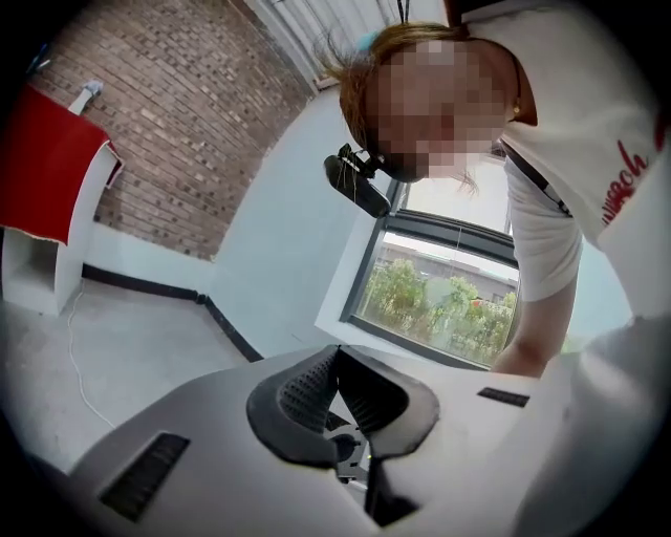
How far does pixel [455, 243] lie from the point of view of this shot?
~0.740 m
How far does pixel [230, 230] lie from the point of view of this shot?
~1.154 m
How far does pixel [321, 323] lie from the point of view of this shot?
~0.659 m
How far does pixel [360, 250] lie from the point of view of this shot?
~0.803 m
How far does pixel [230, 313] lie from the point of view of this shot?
~0.870 m
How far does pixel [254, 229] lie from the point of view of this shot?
~0.983 m
